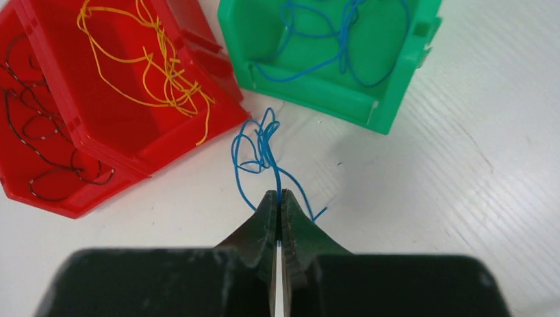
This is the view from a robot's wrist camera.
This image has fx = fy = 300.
**Pick the farther one: pixel (515, 98) or pixel (102, 100).**
pixel (102, 100)

**Please tell me the depth of pixel (459, 265) as seen from the camera. Measure in millimeters. Leave out the unit.**
31

**Compared with pixel (304, 33), is pixel (526, 81) farther from the camera? Return a boolean.**
false

**Is pixel (76, 128) more distant from the camera than 300 millimeters? Return a boolean.**
false

**how far away is pixel (57, 50) from the camera in this shot
Measure in millimeters. Leave out the unit.**
243

**What's the 3D distance pixel (57, 50) to pixel (515, 98)? Measure in millimeters. Leave out the unit.**
348

